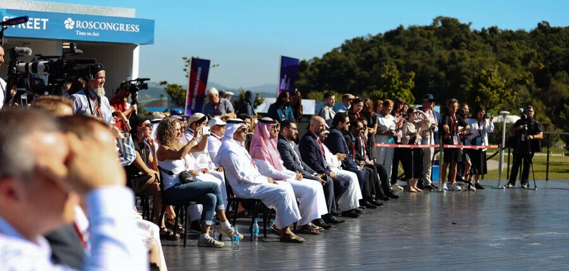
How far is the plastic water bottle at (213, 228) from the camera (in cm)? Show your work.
Edges: (214, 215), (211, 236)
Physical size: about 24.6 cm
Size in the image = sqrt((214 - 211)^2 + (236 - 215)^2) = 21 px
Focal length: about 720 px
Distance = focal length * physical size / size in the image = 720 * 24.6 / 21 = 843.4 cm
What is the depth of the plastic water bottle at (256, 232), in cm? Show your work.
Edges: (255, 219), (255, 242)
Physical size: about 24.0 cm
Size in the image = 242 - 219 = 23 px
Distance = focal length * physical size / size in the image = 720 * 24.0 / 23 = 751.3 cm
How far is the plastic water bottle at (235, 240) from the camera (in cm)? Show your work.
Edges: (237, 227), (234, 250)
Physical size: about 22.8 cm
Size in the image = sqrt((237 - 234)^2 + (250 - 227)^2) = 23 px
Distance = focal length * physical size / size in the image = 720 * 22.8 / 23 = 713.7 cm
